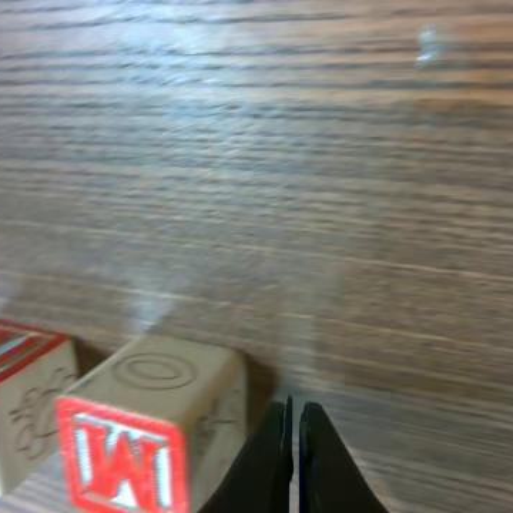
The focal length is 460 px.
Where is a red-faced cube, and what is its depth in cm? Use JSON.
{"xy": [151, 412], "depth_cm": 9.0}
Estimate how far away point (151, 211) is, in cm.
11.0
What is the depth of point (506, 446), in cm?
10.0
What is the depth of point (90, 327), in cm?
12.6
